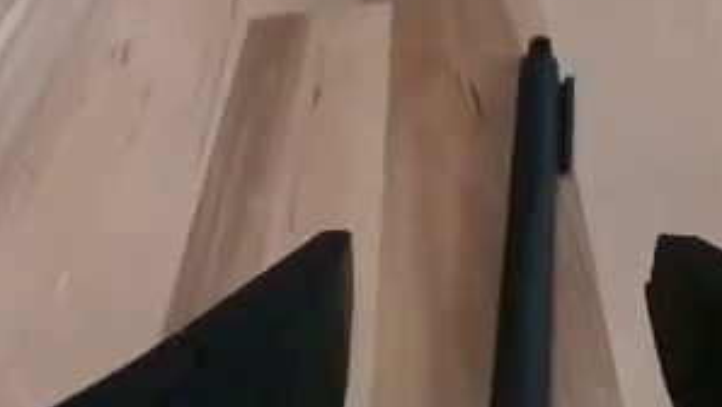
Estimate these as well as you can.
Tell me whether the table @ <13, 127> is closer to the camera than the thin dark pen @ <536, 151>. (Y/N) N
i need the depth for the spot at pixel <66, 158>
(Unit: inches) 8.4 inches
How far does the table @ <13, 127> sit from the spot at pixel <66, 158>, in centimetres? 2.6 centimetres
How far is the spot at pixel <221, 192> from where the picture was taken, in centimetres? 19.2 centimetres
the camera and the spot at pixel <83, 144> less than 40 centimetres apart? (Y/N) Y
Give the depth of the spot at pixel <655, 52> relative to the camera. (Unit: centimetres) 19.5 centimetres
